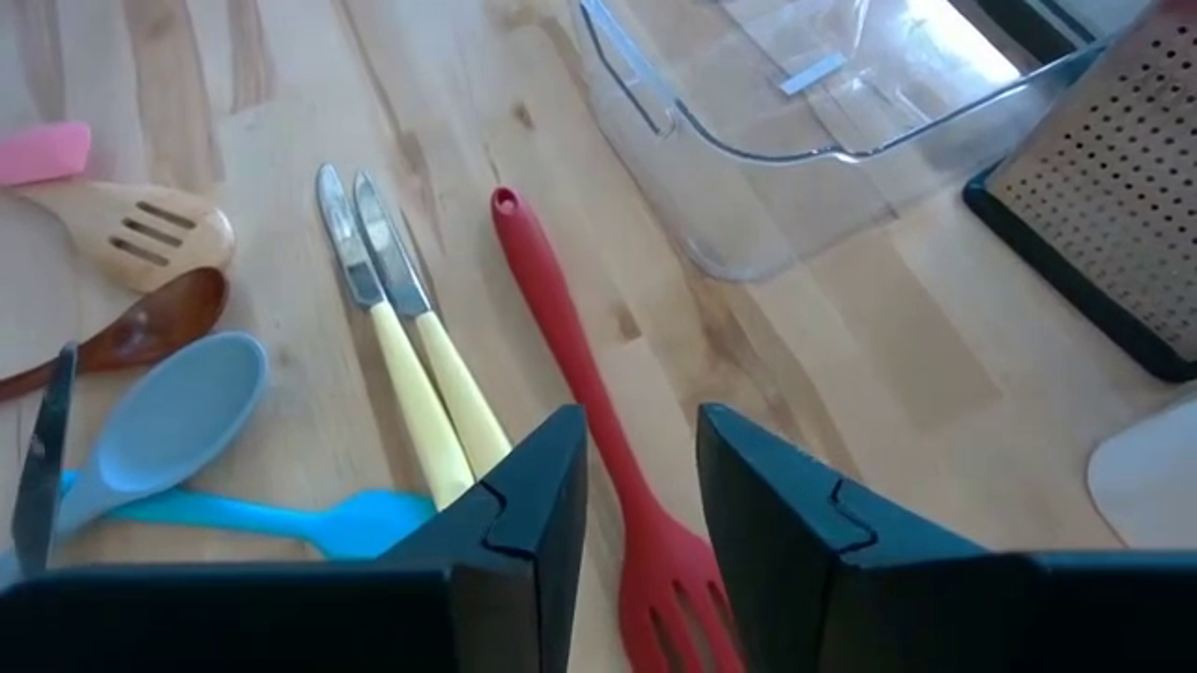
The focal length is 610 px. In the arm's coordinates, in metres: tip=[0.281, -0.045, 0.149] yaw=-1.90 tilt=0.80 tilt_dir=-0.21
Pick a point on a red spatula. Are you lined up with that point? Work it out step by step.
Red spatula: at (670, 582)
Going straight down, the gripper lands at: (670, 535)
Gap right in the picture: about -0.001 m
Gap up in the picture: about -0.017 m
Picture right, in the arm's axes = (cos(yaw), sin(yaw)) = (cos(-1.90), sin(-1.90)) = (-0.323, -0.946)
Picture up, in the arm's axes = (-sin(yaw), cos(yaw)) = (0.946, -0.323)
Move = gap right * picture right + gap up * picture up = -0.001 * (-0.323, -0.946) + (-0.017) * (0.946, -0.323) = (-0.016, 0.006) m
New position = tip + move = (0.281, -0.045) + (-0.016, 0.006) = (0.265, -0.039) m
Length of the move = sqrt((-0.016)^2 + 0.006^2) = 0.017 m
Lined up (within 0.02 m)? 0.017 < 0.02, so yes
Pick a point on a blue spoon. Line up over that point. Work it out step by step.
Blue spoon: at (360, 526)
Going straight down, the gripper lands at: (670, 535)
Gap right in the picture: about -0.132 m
Gap up in the picture: about 0.006 m
Picture right, in the arm's axes = (cos(yaw), sin(yaw)) = (cos(-1.90), sin(-1.90)) = (-0.323, -0.946)
Picture up, in the arm's axes = (-sin(yaw), cos(yaw)) = (0.946, -0.323)
Move = gap right * picture right + gap up * picture up = -0.132 * (-0.323, -0.946) + 0.006 * (0.946, -0.323) = (0.048, 0.123) m
New position = tip + move = (0.281, -0.045) + (0.048, 0.123) = (0.329, 0.078) m
Length of the move = sqrt(0.048^2 + 0.123^2) = 0.132 m
Lined up to begin with (within 0.02 m)? 0.132 >= 0.02, so no
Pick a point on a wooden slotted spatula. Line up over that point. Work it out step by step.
Wooden slotted spatula: at (152, 230)
Going straight down, the gripper lands at: (670, 535)
Gap right in the picture: about -0.271 m
Gap up in the picture: about 0.160 m
Picture right, in the arm's axes = (cos(yaw), sin(yaw)) = (cos(-1.90), sin(-1.90)) = (-0.323, -0.946)
Picture up, in the arm's axes = (-sin(yaw), cos(yaw)) = (0.946, -0.323)
Move = gap right * picture right + gap up * picture up = -0.271 * (-0.323, -0.946) + 0.160 * (0.946, -0.323) = (0.239, 0.205) m
New position = tip + move = (0.281, -0.045) + (0.239, 0.205) = (0.520, 0.160) m
Length of the move = sqrt(0.239^2 + 0.205^2) = 0.315 m
Lined up to begin with (within 0.02 m)? 0.315 >= 0.02, so no
